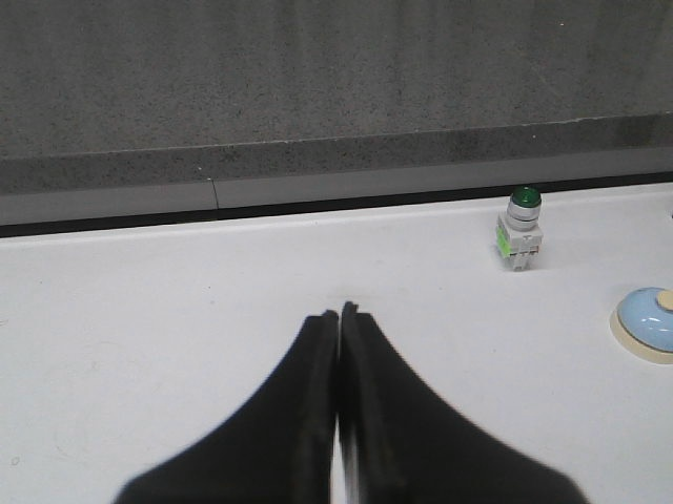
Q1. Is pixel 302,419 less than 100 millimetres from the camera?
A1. Yes

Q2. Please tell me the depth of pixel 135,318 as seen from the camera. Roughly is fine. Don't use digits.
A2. Four hundred sixty-five millimetres

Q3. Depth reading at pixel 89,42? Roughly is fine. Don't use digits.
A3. Six hundred ninety-three millimetres

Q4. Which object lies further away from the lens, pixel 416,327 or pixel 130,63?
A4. Pixel 130,63

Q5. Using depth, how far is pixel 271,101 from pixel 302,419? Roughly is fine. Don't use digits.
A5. Five hundred twenty millimetres

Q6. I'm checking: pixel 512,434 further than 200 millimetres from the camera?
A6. Yes

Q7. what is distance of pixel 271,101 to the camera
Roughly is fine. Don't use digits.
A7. Five hundred sixty-three millimetres

